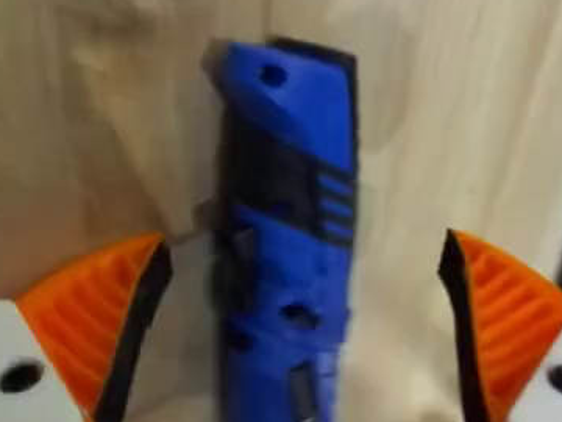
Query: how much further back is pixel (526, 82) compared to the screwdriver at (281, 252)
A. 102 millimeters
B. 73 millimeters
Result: A
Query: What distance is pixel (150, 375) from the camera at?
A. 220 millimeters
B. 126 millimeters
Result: A
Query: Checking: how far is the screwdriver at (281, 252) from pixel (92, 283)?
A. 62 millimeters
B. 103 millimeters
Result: A
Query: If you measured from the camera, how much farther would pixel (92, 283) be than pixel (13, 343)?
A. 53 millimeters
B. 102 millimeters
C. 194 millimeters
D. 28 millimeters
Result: D
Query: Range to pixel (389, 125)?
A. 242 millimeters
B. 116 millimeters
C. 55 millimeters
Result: A
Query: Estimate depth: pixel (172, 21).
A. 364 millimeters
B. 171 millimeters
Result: B
